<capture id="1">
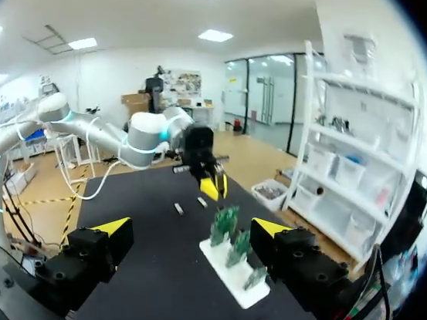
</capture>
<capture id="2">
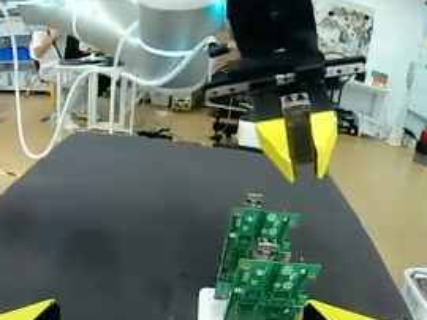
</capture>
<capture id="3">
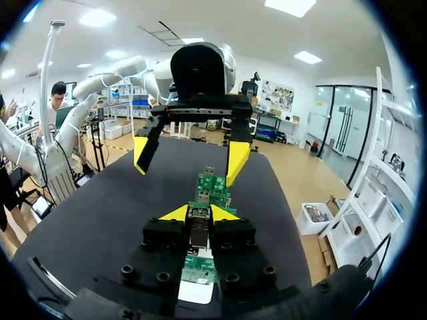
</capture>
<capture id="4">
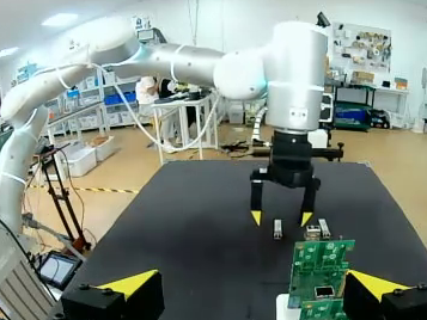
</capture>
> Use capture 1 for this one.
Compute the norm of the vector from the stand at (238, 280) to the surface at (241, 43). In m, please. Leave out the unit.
4.59
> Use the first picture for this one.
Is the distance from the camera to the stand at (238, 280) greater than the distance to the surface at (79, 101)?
Nope.
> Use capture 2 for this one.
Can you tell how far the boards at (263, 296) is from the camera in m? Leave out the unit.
0.25
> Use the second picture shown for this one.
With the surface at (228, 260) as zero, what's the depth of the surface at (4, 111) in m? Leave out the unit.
3.14
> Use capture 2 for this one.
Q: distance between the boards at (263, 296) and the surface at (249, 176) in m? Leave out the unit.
0.50
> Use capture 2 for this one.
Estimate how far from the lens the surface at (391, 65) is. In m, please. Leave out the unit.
4.33
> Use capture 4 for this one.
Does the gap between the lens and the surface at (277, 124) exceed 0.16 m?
Yep.
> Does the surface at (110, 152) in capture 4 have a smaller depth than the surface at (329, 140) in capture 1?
Nope.
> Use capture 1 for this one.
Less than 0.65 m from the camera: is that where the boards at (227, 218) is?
Yep.
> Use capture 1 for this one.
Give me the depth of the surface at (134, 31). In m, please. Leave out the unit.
2.26
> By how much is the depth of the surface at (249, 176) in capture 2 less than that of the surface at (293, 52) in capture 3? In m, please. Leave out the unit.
1.55
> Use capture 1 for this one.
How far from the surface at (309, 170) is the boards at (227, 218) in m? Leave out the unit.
1.31
